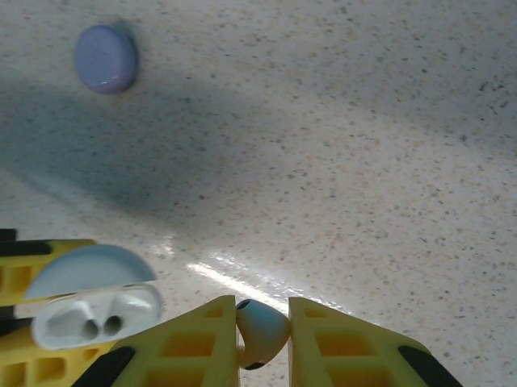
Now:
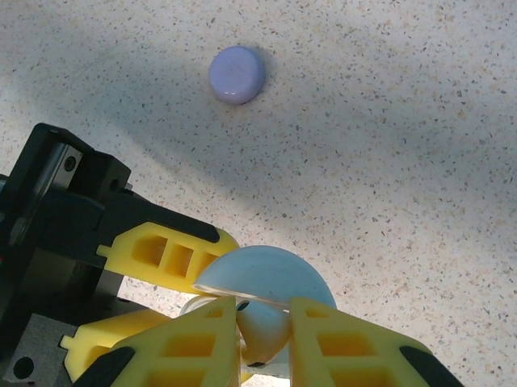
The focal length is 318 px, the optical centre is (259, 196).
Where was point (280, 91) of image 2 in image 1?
[158, 64]
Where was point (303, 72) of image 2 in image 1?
[175, 35]
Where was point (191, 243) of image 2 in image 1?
moved
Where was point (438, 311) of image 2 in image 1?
[376, 253]
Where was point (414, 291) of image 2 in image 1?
[349, 239]
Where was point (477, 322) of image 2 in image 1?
[417, 253]
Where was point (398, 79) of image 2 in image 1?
[275, 12]
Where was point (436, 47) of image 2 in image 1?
out of view
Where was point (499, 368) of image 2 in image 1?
[445, 291]
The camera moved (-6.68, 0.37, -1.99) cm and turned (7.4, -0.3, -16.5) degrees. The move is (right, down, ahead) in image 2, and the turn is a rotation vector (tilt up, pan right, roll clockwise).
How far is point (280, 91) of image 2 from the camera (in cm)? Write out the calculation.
Match in image 1: (158, 64)
Lens distortion: small
With the camera's turn undone = (158, 64) rotated by (-7.4, 0.3, 16.5) degrees = (198, 88)
Disparity in x = 198 − 280 = -82 px
Pixels from centre = 198 − 259 = -61 px
Depth = (focal length × move right − pixels from centre × move ahead) / disparity = (318 × (-6.68) − (-61) × (-1.99)) / (-82) = (-2124.24 − 121.39) / (-82) = -2245.63 / (-82) = 27.4 cm
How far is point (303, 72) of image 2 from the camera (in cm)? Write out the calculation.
Match in image 1: (175, 35)
Lens distortion: small
With the camera's turn undone = (175, 35) rotated by (-7.4, 0.3, 16.5) degrees = (222, 68)
Disparity in x = 222 − 303 = -81 px
Pixels from centre = 222 − 259 = -37 px
Depth = (focal length × move right − pixels from centre × move ahead) / disparity = (318 × (-6.68) − (-37) × (-1.99)) / (-81) = (-2124.24 − 73.63) / (-81) = -2197.87 / (-81) = 27.1 cm
